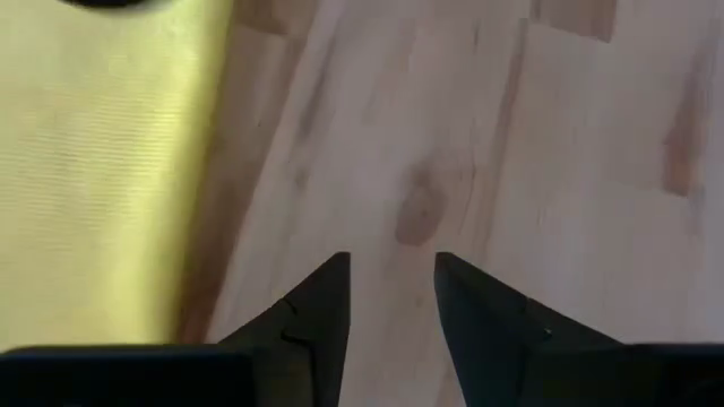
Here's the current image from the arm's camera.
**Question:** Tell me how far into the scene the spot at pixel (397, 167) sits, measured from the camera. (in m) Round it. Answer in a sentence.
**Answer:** Its depth is about 0.15 meters.

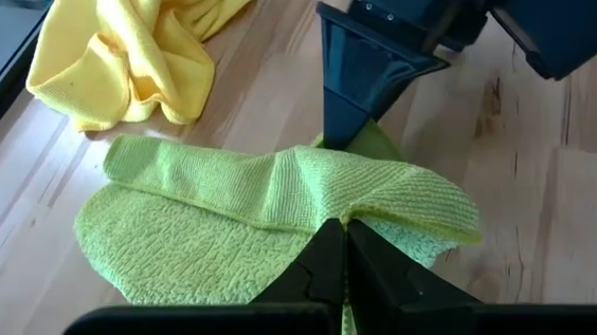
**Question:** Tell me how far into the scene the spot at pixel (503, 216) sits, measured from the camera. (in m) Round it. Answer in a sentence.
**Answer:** Its depth is about 0.19 meters.

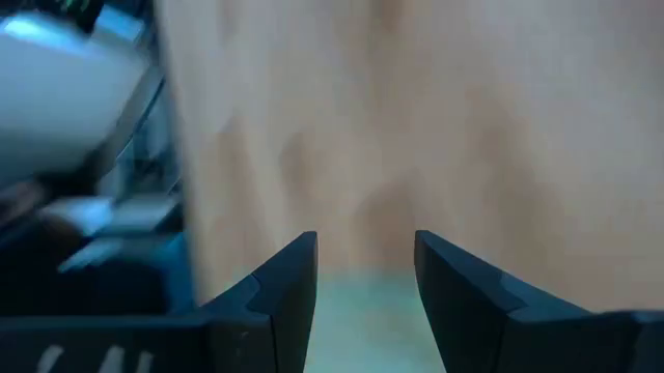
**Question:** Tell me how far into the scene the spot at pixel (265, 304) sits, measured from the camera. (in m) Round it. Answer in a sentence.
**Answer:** Its depth is about 0.06 meters.

